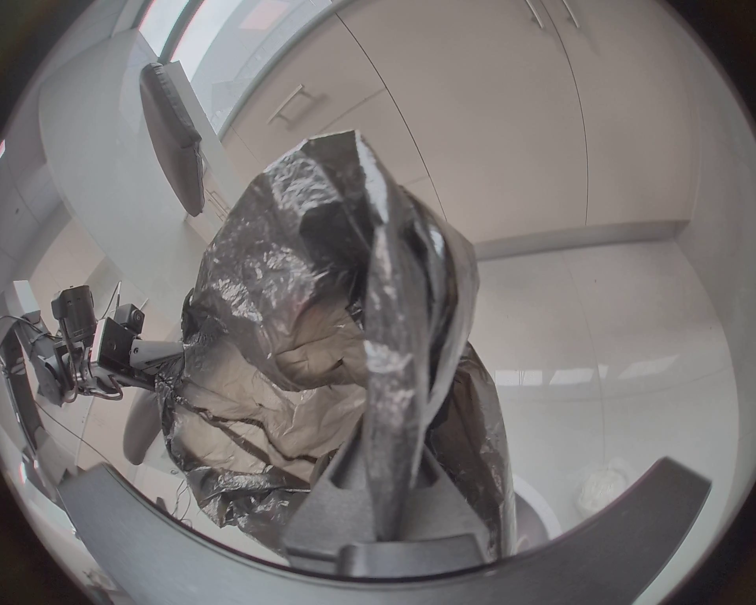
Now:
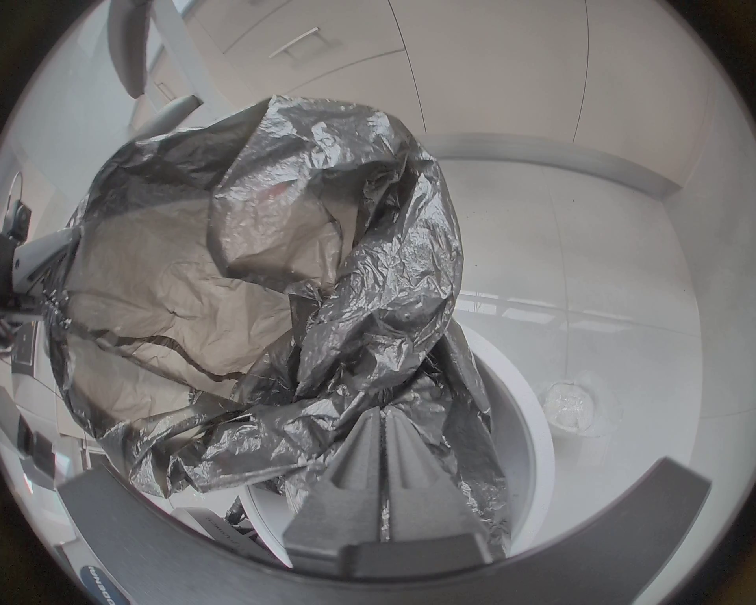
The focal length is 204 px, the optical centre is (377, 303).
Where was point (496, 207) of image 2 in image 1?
[526, 308]
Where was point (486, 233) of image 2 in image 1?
[521, 336]
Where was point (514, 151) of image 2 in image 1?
[534, 245]
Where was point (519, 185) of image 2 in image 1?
[544, 278]
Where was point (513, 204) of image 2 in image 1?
[541, 301]
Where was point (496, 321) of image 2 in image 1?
[537, 422]
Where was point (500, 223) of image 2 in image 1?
[532, 324]
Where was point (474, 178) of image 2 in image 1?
[502, 279]
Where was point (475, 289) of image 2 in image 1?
[516, 394]
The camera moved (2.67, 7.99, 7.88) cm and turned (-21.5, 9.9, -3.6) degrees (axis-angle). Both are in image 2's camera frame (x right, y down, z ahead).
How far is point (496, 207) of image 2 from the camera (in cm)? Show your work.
In image 1: (526, 308)
Lens distortion: too large to triangulate
Depth by eye ≈ 41.6 cm
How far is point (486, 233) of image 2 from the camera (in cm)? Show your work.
In image 1: (521, 336)
Lens distortion: too large to triangulate
Depth by eye ≈ 40.0 cm
